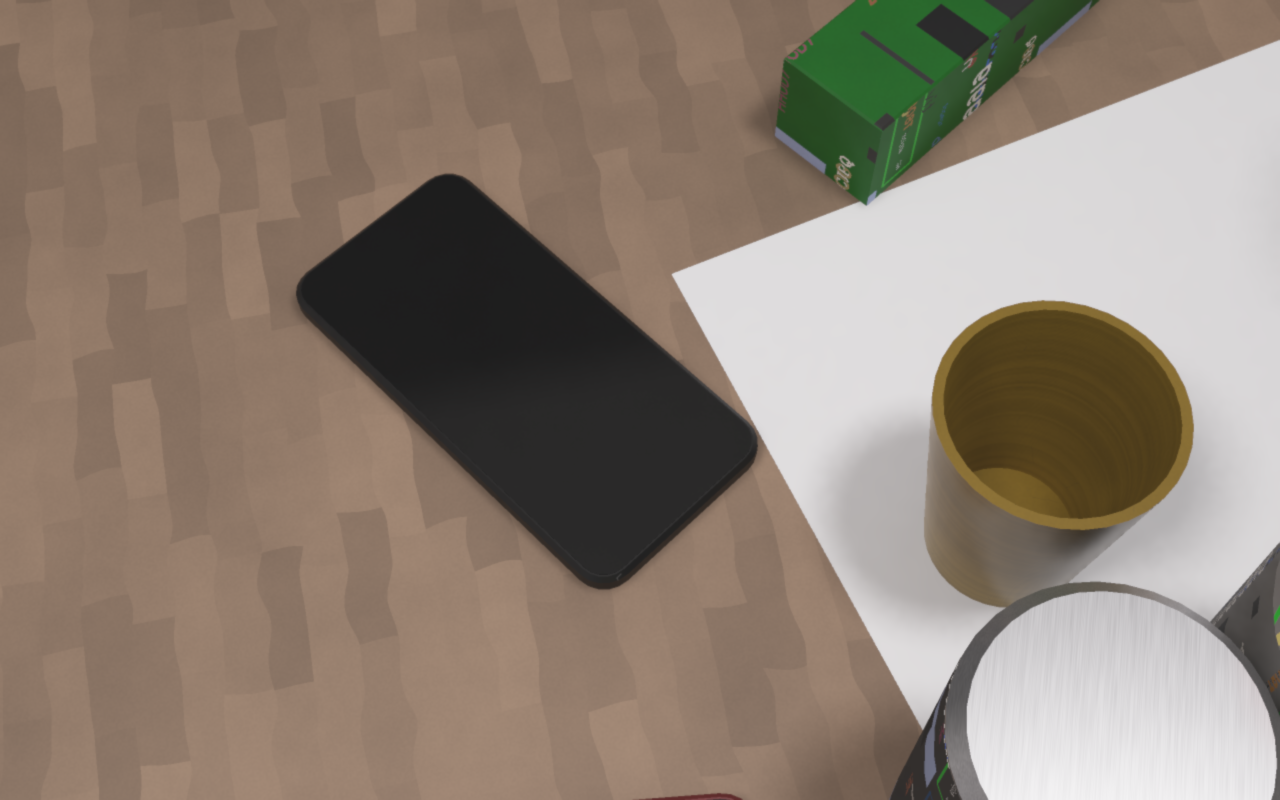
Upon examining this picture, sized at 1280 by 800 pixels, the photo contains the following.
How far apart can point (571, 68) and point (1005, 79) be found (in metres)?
0.154

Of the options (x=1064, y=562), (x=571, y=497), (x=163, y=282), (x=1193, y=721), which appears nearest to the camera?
(x=1193, y=721)

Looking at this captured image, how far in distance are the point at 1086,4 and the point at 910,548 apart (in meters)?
0.224

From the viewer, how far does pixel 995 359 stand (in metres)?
0.446

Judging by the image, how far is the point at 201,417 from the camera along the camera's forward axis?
1.665 ft

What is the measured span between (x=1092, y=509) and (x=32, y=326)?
1.114 feet

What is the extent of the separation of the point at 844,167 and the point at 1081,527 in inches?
7.12

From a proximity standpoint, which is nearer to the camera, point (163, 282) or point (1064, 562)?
point (1064, 562)

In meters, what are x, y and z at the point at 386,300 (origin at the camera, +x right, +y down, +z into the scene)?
(-0.082, -0.032, 0.518)

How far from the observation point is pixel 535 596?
478 millimetres

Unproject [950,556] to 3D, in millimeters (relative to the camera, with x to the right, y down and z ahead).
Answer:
(89, 45, 461)

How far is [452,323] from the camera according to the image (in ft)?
1.687

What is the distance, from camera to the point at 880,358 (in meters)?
0.517

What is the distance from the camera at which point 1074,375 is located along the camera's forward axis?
0.451 meters

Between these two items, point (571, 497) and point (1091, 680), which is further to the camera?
point (571, 497)

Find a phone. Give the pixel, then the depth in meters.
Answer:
[529,378], 0.504 meters

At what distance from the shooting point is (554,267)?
52.4 centimetres

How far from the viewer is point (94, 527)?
1.606 feet
